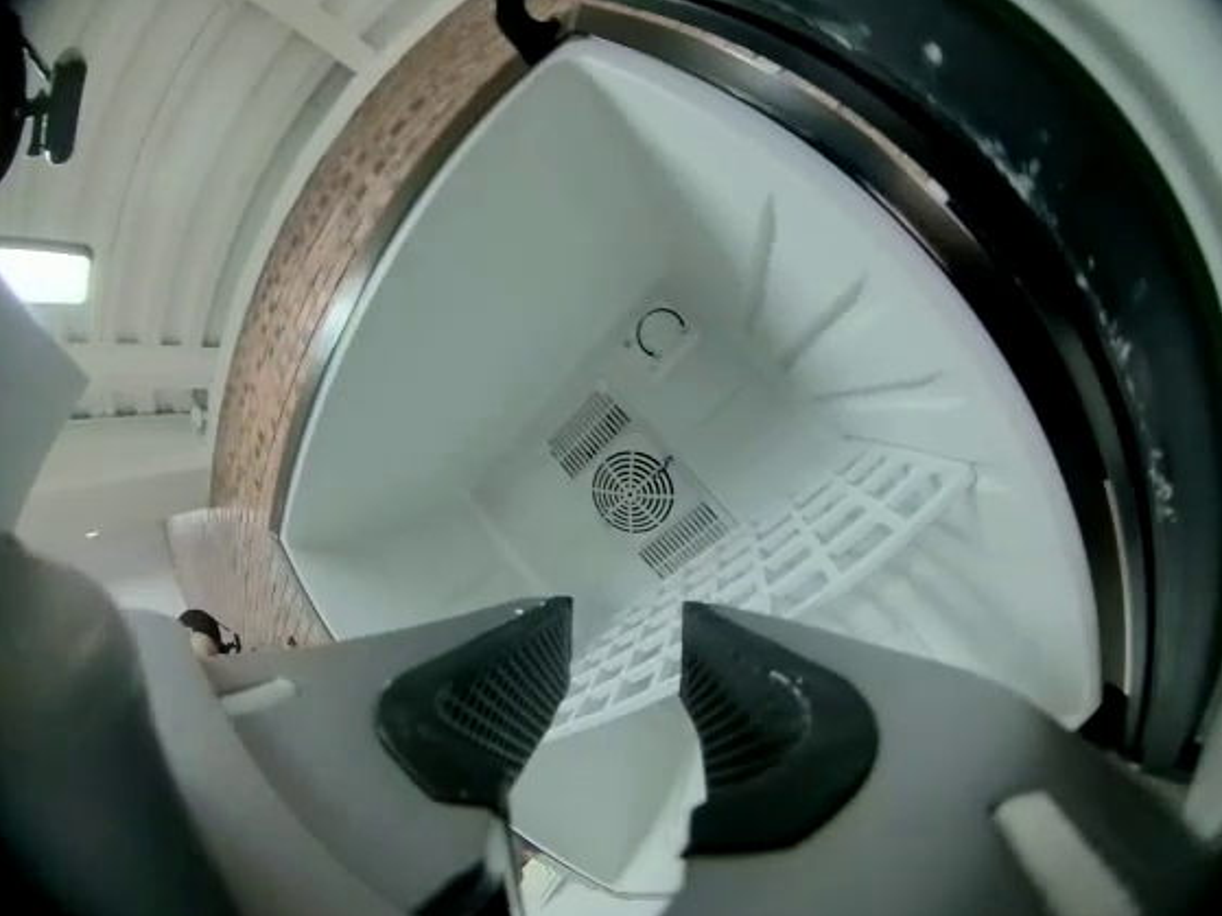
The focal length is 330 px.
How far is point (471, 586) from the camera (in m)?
0.299
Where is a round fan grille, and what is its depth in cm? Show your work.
Position in the image: (635, 492)
Opposite edges: (631, 451), (631, 532)
Span in the image = 532 - 451 = 81 px
Real span ≈ 8.1 cm
Depth = focal length * real span / span in the image = 330 * 8.1 / 81 = 33.0 cm
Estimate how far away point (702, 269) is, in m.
0.214
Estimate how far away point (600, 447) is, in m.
0.322
